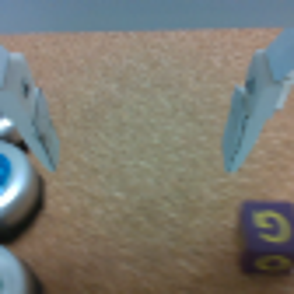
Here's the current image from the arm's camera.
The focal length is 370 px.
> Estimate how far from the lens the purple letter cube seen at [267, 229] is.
23.1 cm
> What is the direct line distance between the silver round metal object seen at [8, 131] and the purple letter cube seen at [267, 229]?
21.0 cm
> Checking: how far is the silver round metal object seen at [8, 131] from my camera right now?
30.0 cm
